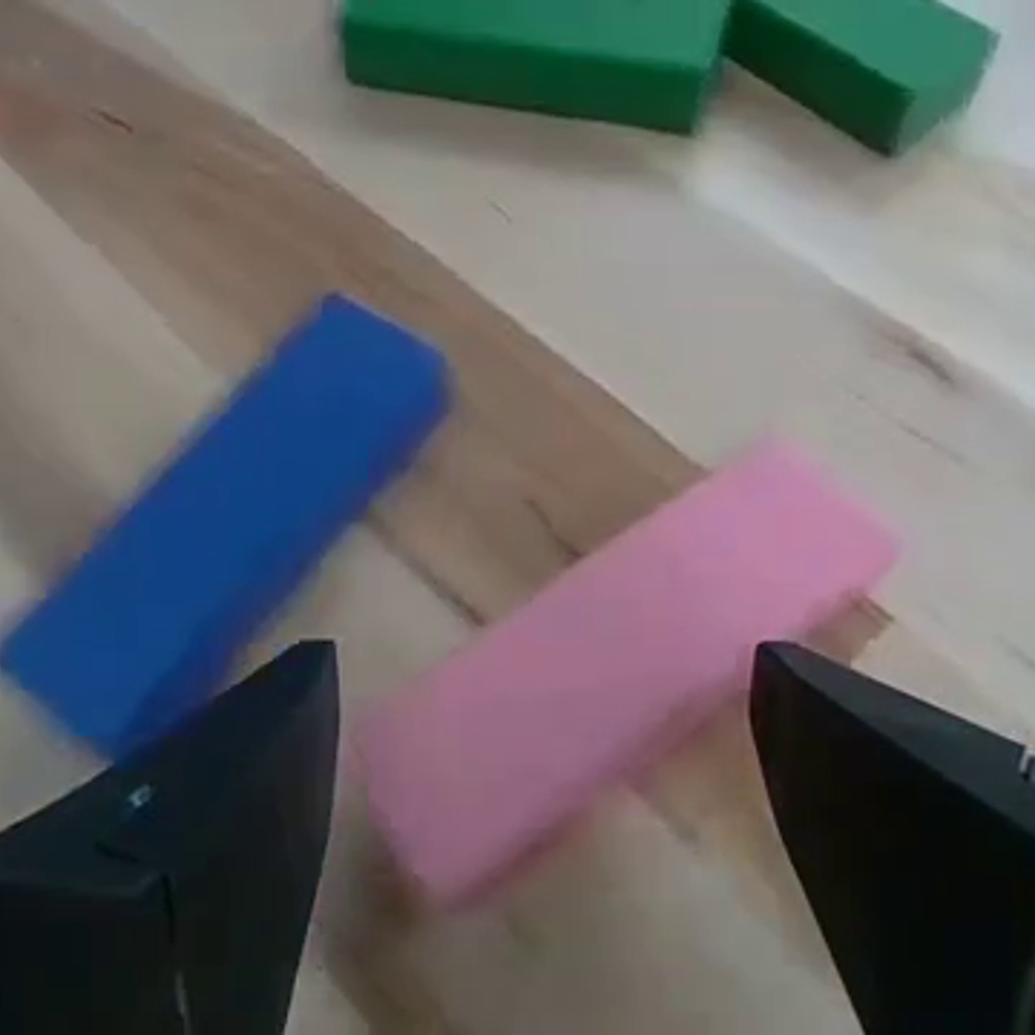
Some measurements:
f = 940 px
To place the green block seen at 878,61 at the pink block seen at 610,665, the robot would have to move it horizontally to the left in the image.
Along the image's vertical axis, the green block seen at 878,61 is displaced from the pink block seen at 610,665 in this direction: up.
